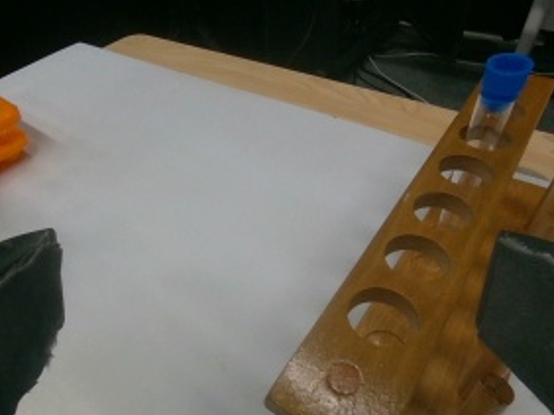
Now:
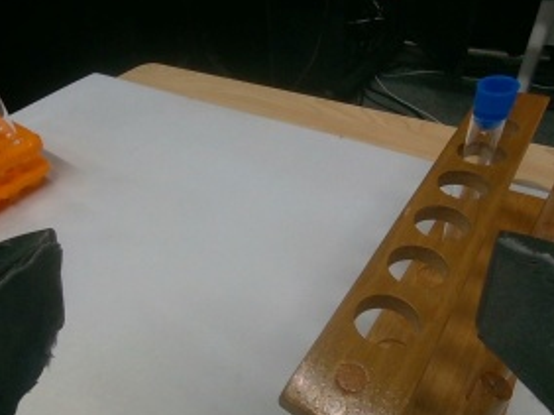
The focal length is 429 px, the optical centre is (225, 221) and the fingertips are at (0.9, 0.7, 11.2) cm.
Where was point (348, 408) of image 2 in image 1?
[340, 412]
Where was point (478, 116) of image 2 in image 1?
[486, 97]
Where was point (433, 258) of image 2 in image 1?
[433, 249]
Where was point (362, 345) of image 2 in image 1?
[355, 342]
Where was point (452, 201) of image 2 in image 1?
[453, 188]
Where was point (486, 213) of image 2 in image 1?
[490, 201]
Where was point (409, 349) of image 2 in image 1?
[406, 347]
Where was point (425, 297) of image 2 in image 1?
[424, 292]
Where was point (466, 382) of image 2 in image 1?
[459, 377]
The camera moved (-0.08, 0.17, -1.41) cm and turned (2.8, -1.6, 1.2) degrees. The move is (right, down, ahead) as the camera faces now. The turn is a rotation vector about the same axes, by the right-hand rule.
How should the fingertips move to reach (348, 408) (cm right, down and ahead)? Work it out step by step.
In image 1: (340, 412)
Lens distortion: small
Without the rotation = (340, 412) rotated by (-2.8, 1.6, -1.2) degrees = (360, 437)
Parallax in y = 437 - 408 = 29 px
Pixels from centre = 437 - 221 = 216 px
Depth = (focal length * move down - pixels from centre * move ahead) / parallax = (429 * 0.17 - 216 * (-1.41)) / 29 = (72.93 - (-304.56)) / 29 = 377.49 / 29 = 13.0 cm
Right of the camera = (x - centre x) * depth / focal length = (348 - 225) * 13.0 / 429 = 3.7 cm
Down from the camera = (y - centre y) * depth / focal length = (408 - 221) * 13.0 / 429 = 5.7 cm
Offset = (right, down, depth) - fingertips = (3.7, 5.7, 13.0) - (0.9, 0.7, 11.2) = (2.8, 5.0, 1.8) cm
Between the fingers? no
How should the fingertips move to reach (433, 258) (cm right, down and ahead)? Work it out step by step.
In image 1: (433, 249)
Lens distortion: small
Without the rotation = (433, 249) rotated by (-2.8, 1.6, -1.2) degrees = (450, 266)
Parallax in x = 450 - 433 = 17 px
Pixels from centre = 450 - 225 = 225 px
Depth = (focal length * move right - pixels from centre * move ahead) / parallax = (429 * (-0.08) - 225 * (-1.41)) / 17 = (-34.32 - (-317.25)) / 17 = 282.93 / 17 = 16.6 cm
Right of the camera = (x - centre x) * depth / focal length = (433 - 225) * 16.6 / 429 = 8.0 cm
Down from the camera = (y - centre y) * depth / focal length = (258 - 221) * 16.6 / 429 = 1.4 cm
Offset = (right, down, depth) - fingertips = (8.0, 1.4, 16.6) - (0.9, 0.7, 11.2) = (7.1, 0.7, 5.4) cm
Between the fingers? no
